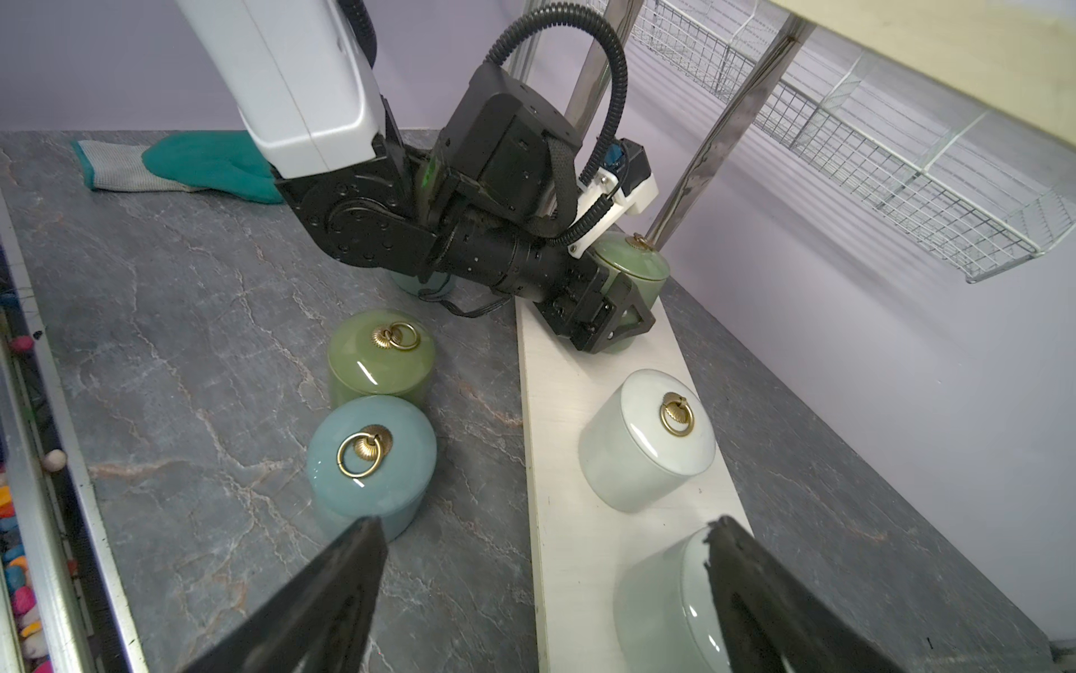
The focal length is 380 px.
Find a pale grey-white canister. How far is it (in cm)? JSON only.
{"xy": [648, 445], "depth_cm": 24.1}
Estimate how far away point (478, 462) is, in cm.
34.1
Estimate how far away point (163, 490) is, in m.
0.248
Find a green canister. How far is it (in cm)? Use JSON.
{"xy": [383, 349], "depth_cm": 27.8}
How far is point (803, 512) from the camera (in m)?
0.459
